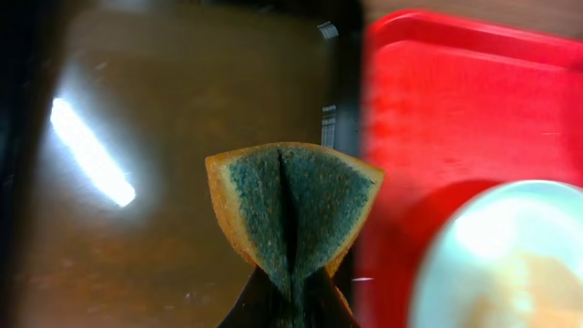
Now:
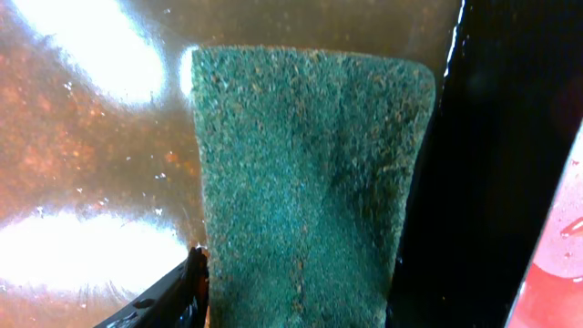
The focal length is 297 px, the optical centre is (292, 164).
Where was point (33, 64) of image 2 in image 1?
[112, 212]
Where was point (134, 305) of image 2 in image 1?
on the gripper
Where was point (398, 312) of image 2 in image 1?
on the gripper
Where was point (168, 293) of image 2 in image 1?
on the gripper
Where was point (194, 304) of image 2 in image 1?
on the gripper
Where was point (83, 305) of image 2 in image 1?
out of view
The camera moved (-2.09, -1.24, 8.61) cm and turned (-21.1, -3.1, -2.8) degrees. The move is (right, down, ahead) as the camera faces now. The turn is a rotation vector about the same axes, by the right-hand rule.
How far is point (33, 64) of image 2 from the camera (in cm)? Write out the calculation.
Match in image 1: (112, 212)
Lens distortion: small
Corrected for the turn = (112, 212) rotated by (21.1, 3.1, 2.8) degrees = (132, 93)
Shift in x = 132 − 33 = 99 px
Pixels from centre = 132 − 292 = -160 px
Depth = (focal length × move right − pixels from centre × move ahead) ÷ shift = (297 × (-2.09) − (-160) × 8.61) ÷ 99 = (-620.73 − (-1377.6)) ÷ 99 = 756.87 ÷ 99 = 7.6 cm
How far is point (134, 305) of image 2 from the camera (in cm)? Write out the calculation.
Match in image 1: it moves with the camera, so can't triangulate
Depth by eye ≈ 6.2 cm
